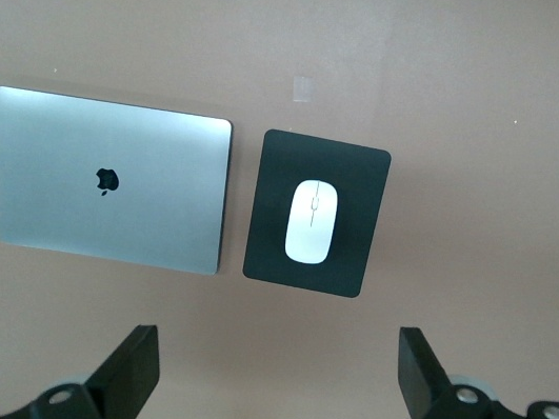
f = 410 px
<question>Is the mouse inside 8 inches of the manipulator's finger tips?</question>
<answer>nope</answer>
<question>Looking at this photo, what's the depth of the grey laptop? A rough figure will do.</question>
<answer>21 inches</answer>
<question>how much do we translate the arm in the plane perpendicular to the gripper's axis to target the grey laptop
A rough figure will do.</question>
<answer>left: 10 inches and up: 1 inch</answer>
